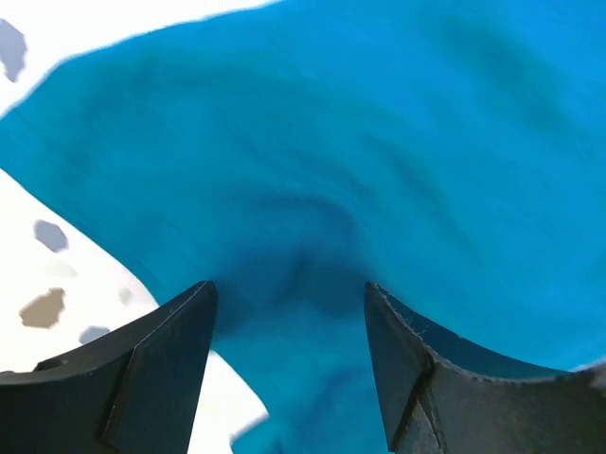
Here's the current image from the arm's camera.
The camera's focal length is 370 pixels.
If you measured straight from the surface at column 230, row 78 to the surface at column 216, row 52 with a ruler, what would you get (cm)? Tell me briefly.
=> Around 1.1 centimetres.
Depth difference? the surface at column 562, row 303 vs. the surface at column 265, row 111. [cm] Tell me briefly.
=> 2.6 centimetres more distance.
Taking depth into account, what's the distance between the surface at column 265, row 111 and the surface at column 234, row 193 (cm)? Tell me briefly.
=> It comes to 3.5 centimetres.
What's the distance to the surface at column 234, row 193 from the camera position (cm)? Tell me briefly.
=> Somewhere near 15.3 centimetres.
Estimate how far from the lens the surface at column 230, row 78 is. [cm] Tell me briefly.
=> 14.1 centimetres.
